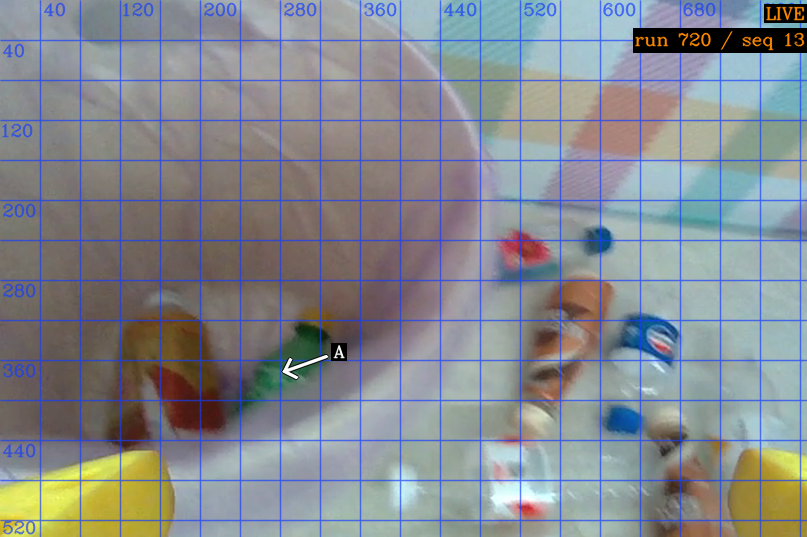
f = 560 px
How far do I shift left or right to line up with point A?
left: 12.2 cm
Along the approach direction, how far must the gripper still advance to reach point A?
27.6 cm
